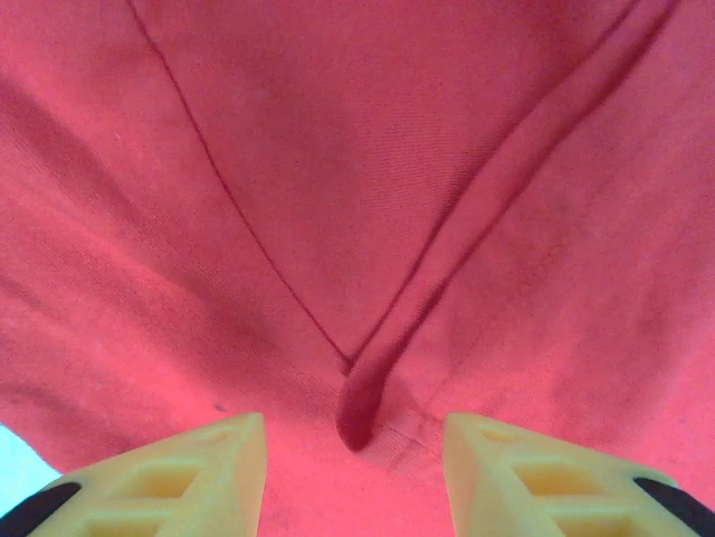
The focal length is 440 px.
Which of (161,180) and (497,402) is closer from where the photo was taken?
(161,180)

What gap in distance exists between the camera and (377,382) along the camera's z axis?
0.398 ft

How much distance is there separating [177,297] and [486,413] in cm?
9.3

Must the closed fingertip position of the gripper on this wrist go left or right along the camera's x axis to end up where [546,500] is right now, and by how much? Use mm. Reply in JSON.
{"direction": "right", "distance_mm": 26}

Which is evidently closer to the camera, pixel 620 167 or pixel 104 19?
pixel 104 19

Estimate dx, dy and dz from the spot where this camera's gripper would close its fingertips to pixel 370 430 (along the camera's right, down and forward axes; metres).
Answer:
(0.005, 0.011, 0.033)

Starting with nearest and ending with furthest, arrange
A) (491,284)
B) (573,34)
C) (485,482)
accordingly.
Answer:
1. (485,482)
2. (573,34)
3. (491,284)

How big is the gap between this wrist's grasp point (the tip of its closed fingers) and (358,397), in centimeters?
3.0

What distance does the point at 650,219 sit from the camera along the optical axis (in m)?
0.110

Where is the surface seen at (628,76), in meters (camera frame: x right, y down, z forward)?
(0.061, -0.042, 0.095)

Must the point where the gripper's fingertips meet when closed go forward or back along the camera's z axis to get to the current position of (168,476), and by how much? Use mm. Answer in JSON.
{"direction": "back", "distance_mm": 21}

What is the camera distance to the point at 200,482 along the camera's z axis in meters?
0.064

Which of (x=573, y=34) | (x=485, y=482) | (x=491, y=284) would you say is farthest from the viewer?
(x=491, y=284)

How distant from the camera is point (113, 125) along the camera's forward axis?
9.0cm

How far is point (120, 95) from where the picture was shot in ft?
0.290

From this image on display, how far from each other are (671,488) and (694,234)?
77 mm

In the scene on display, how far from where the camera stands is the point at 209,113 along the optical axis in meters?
0.090

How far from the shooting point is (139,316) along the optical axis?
10.5 cm

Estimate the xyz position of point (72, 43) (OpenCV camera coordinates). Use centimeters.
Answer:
(-5.4, -4.4, 8.3)

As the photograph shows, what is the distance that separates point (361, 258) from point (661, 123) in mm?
77

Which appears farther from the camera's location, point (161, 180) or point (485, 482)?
point (161, 180)

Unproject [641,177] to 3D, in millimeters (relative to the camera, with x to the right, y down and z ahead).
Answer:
(71, -23, 106)

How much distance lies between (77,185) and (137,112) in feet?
0.067

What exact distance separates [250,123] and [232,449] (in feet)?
0.209

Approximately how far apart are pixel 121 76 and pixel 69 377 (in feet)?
0.250

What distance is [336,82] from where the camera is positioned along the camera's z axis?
0.091 metres

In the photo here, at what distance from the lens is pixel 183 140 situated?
0.303 ft
